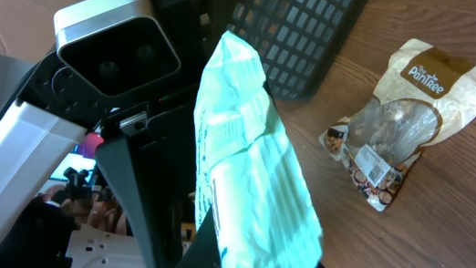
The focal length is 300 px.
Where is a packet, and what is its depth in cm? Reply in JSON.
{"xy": [436, 89], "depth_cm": 38.2}
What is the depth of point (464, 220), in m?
0.327
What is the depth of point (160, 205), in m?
0.162
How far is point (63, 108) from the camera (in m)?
0.220
